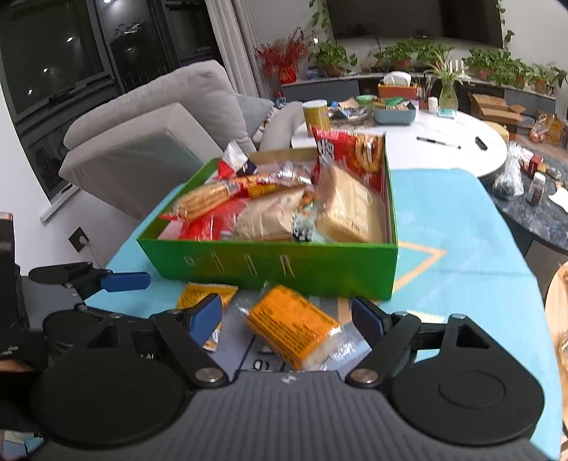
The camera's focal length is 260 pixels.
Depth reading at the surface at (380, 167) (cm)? 31.3 cm.
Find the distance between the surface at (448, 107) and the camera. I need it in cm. 84.2 cm.
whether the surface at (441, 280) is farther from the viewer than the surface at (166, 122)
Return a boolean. False
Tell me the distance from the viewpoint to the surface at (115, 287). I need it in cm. 20.8 cm.
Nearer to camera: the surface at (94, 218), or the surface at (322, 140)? The surface at (322, 140).
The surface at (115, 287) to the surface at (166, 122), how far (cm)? 33.8 cm.
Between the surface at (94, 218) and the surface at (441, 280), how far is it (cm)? 130.4 cm.
